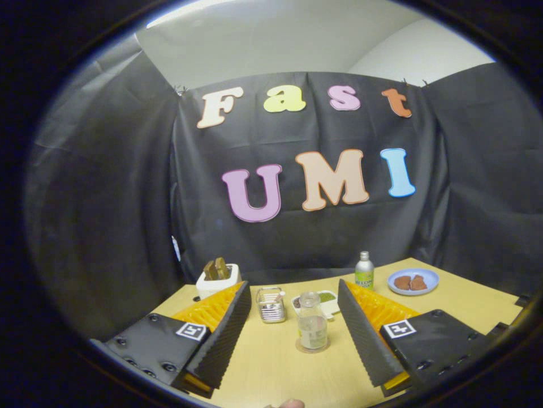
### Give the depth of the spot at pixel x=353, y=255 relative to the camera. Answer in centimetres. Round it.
82 cm

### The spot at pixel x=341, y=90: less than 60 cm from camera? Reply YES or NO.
NO

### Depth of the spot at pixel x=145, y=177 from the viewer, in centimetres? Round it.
68 cm

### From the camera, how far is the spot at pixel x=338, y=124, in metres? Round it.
0.88 m

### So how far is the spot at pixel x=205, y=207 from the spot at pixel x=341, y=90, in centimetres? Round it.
113 cm

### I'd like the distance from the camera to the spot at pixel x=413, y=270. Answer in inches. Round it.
20 in

